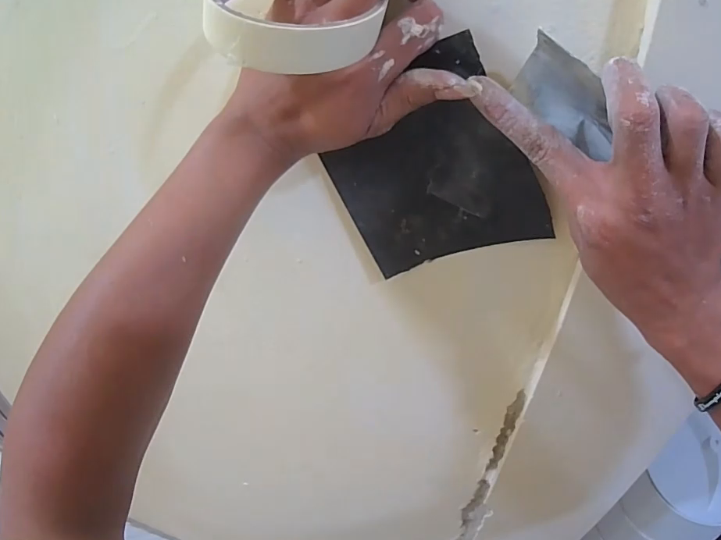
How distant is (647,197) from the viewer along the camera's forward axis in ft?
0.567

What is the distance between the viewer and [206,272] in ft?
0.787

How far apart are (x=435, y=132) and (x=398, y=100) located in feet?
0.143

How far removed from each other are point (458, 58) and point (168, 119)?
0.204 meters

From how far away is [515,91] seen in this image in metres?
0.227

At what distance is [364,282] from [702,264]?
0.752 feet

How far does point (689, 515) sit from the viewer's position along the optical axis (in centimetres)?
47.1

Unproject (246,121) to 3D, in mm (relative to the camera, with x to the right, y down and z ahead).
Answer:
(-61, -76, 239)

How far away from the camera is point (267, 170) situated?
0.831 ft

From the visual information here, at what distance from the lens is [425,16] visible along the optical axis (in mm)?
199

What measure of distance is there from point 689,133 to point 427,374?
29.7cm

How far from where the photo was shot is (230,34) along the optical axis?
0.556 feet

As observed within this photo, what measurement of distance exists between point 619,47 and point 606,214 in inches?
3.75

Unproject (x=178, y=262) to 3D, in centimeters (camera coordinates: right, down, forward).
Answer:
(-8.7, -0.3, 21.7)

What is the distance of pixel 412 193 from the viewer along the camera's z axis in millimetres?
293

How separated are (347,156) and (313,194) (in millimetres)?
39

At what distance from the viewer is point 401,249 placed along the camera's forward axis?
31.9cm

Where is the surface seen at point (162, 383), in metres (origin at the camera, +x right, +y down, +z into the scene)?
(-0.102, 0.057, 0.226)
